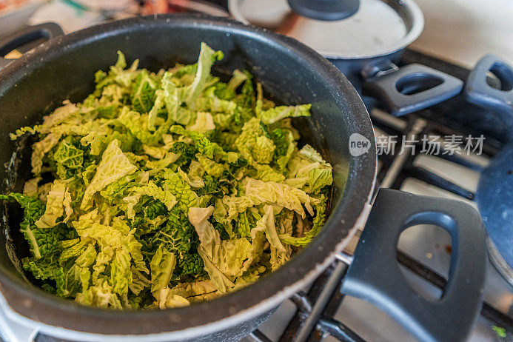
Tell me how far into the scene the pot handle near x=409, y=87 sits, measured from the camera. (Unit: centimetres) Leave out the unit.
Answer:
37.9
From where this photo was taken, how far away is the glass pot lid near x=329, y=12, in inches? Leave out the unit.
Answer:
16.6
